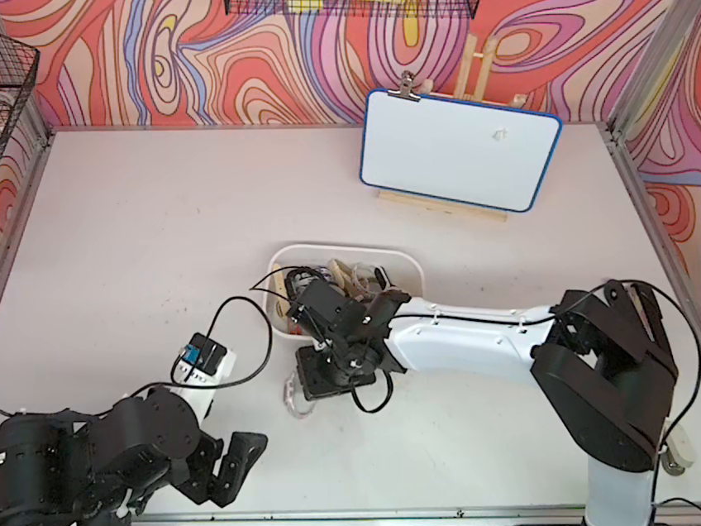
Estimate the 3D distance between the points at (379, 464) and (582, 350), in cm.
39.8
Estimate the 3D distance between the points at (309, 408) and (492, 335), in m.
0.401
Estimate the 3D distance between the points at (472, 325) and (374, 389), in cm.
35.8
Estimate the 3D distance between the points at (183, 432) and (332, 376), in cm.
31.2
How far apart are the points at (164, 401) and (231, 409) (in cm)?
42.3
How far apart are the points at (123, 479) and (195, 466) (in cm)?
10.3
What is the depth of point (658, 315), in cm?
94.0
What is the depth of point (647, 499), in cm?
58.3
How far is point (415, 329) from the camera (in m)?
0.613
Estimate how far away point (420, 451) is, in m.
0.841
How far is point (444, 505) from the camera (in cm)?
80.4
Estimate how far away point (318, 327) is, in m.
0.726
